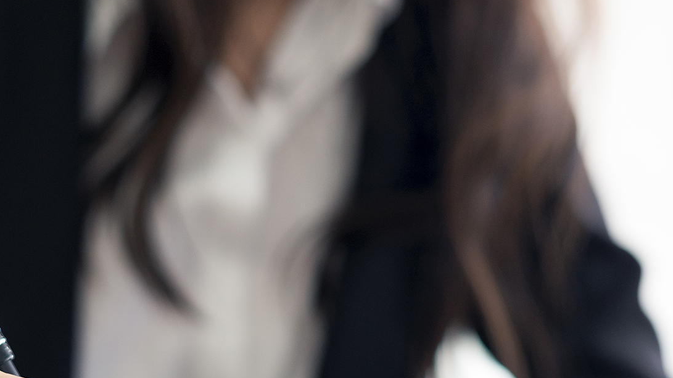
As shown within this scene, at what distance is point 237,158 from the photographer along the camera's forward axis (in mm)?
866

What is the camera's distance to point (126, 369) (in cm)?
85

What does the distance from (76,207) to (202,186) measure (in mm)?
123

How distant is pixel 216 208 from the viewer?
0.86 m

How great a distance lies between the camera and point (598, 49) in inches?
40.1

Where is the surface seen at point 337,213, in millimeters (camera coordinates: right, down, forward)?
(1, 19, 883)

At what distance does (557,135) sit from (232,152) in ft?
0.88

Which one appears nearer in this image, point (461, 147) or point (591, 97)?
point (461, 147)

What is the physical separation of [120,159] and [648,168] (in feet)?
7.88

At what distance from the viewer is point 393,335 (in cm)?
85

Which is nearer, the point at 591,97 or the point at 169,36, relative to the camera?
the point at 169,36

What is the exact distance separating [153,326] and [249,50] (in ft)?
0.79

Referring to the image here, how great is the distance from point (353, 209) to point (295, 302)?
0.09 m

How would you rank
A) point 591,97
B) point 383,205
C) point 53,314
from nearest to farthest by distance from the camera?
point 53,314 < point 383,205 < point 591,97

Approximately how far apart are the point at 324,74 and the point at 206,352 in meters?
0.23

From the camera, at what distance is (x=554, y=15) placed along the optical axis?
1.04m

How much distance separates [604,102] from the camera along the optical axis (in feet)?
9.94

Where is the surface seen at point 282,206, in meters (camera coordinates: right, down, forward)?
(-0.04, 0.01, 0.91)

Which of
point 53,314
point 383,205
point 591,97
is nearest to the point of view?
point 53,314

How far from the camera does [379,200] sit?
2.87 ft

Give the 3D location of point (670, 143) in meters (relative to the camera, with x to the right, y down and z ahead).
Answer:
(0.87, -0.12, 3.03)

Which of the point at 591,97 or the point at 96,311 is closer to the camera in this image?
the point at 96,311

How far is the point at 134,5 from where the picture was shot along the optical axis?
2.74 feet
